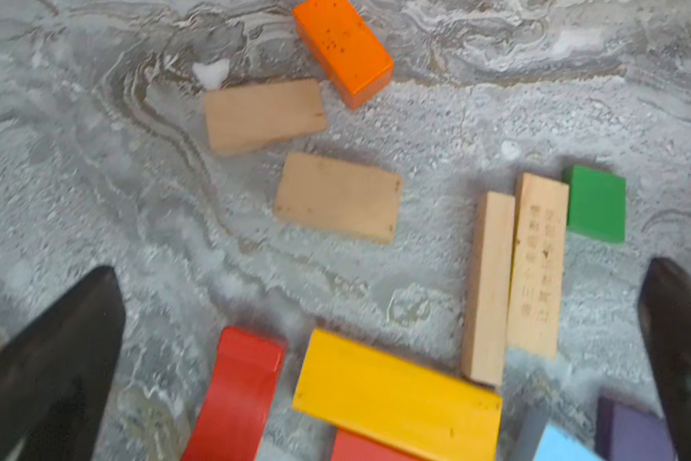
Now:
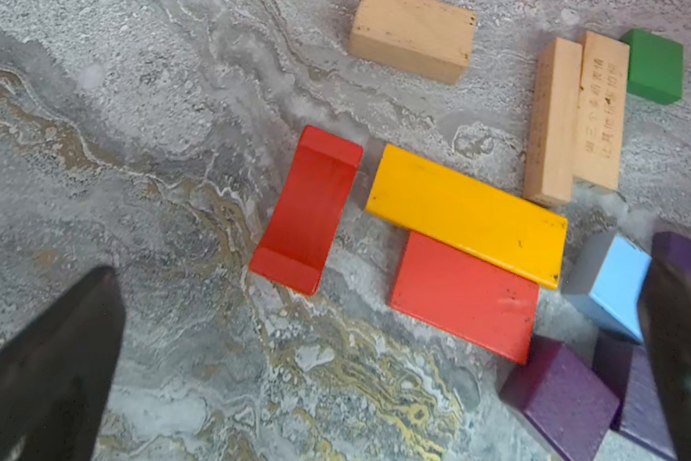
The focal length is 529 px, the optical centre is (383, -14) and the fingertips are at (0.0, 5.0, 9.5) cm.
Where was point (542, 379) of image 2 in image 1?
out of view
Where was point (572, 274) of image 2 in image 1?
[512, 454]
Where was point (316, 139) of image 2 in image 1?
[235, 344]
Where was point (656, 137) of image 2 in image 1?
[601, 281]
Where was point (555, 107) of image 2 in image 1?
[486, 271]
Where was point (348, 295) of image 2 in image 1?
out of view
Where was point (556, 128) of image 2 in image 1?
[487, 296]
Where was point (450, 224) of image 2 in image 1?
[377, 417]
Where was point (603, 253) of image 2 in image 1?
[537, 440]
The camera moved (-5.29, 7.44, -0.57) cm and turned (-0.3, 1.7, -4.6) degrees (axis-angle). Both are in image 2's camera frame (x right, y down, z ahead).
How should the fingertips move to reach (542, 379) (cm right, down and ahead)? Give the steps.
Same point in image 1: out of view, so can't triangulate
Depth ≈ 20.4 cm
Right of the camera ≈ 6.2 cm
Down from the camera ≈ 14.2 cm
From the fingertips = (right, down, depth) − fingertips = (6.2, 14.2, 20.4) − (0.0, 5.0, 9.5) = (6.2, 9.2, 10.9) cm
Between the fingers? no
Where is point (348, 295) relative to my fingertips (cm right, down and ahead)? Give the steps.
Same point in image 1: out of view, so can't triangulate
Depth ≈ 23.3 cm
Right of the camera ≈ -1.6 cm
Down from the camera ≈ 12.8 cm
From the fingertips = (right, down, depth) − fingertips = (-1.6, 12.8, 23.3) − (0.0, 5.0, 9.5) = (-1.6, 7.8, 13.8) cm
Between the fingers? no
